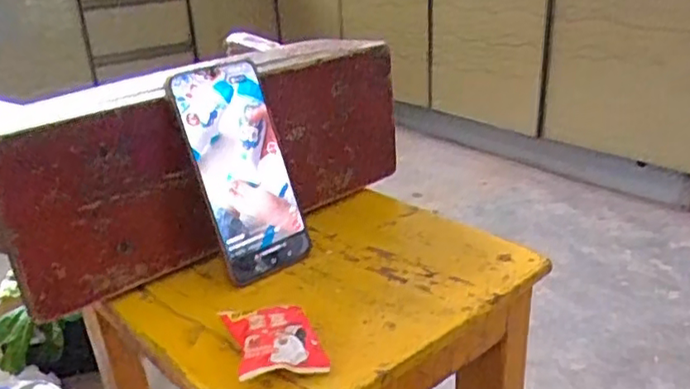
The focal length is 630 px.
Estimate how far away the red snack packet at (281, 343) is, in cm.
38.9
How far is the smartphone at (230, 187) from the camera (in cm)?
48.4
